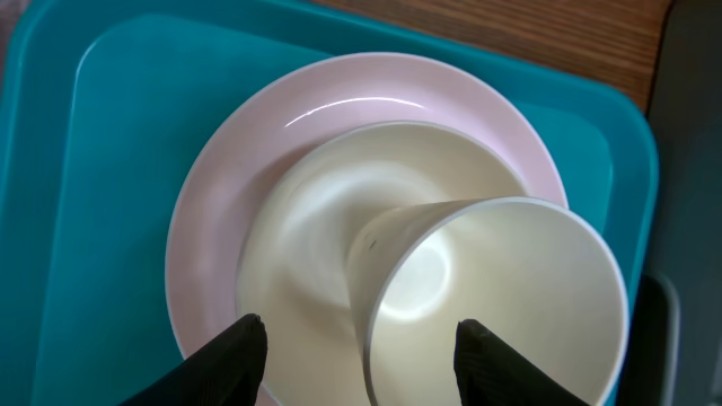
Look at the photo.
Point [618, 241] is more remote from the camera than point [332, 52] by 0.03 m.
From where the picture was taken, point [322, 231] is about 0.17 m away.
The depth of point [530, 168] is 0.17 m.
